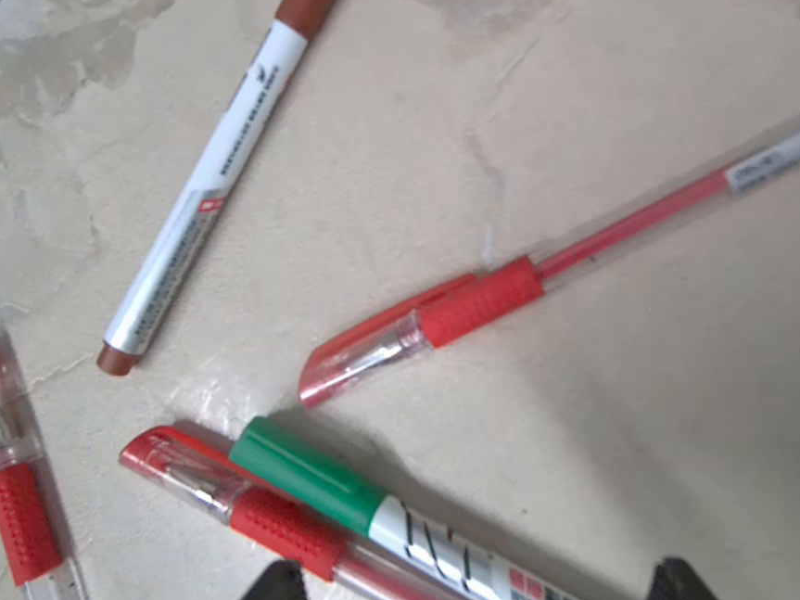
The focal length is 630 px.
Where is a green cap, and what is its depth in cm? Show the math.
Location: (274, 454)
Edge pixels: (241, 435), (374, 512)
Size in the image = sqrt((374 - 241)^2 + (512 - 435)^2) = 154 px
Real size: about 3.8 cm
Distance from the camera = focal length * real size / size in the image = 630 * 3.8 / 154 = 15.5 cm
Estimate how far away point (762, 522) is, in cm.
13.9
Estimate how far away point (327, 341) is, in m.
0.157
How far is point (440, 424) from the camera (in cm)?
15.8
